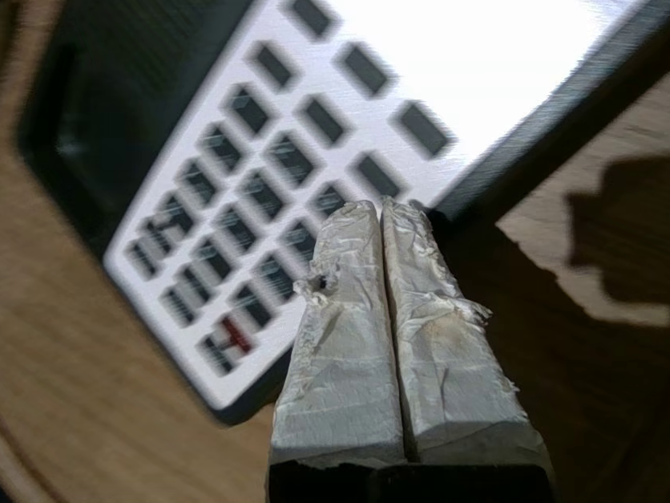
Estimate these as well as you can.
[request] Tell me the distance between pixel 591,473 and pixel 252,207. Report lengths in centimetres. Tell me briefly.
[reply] The actual distance between pixel 591,473 and pixel 252,207 is close to 13.3 centimetres.
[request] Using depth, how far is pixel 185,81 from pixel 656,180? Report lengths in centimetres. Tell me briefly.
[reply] Going straight from pixel 185,81 to pixel 656,180 covers 13.7 centimetres.
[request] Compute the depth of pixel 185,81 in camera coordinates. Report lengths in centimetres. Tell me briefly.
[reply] Pixel 185,81 sits 14.9 centimetres from the camera.
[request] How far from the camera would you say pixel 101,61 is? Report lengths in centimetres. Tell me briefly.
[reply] Measured from the camera, pixel 101,61 is 16.6 centimetres away.
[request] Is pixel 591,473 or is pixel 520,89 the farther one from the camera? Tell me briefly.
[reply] Of pixel 591,473 and pixel 520,89, the one sitting further away is pixel 591,473.
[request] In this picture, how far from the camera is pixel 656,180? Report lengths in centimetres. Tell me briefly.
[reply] Pixel 656,180 is at a depth of 14.4 centimetres.
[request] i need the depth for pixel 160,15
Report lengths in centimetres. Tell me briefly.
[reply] Relative to the camera, pixel 160,15 sits at a depth of 14.6 centimetres.
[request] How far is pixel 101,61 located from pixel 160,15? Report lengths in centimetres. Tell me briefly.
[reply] distance from pixel 101,61 to pixel 160,15 is roughly 3.3 centimetres
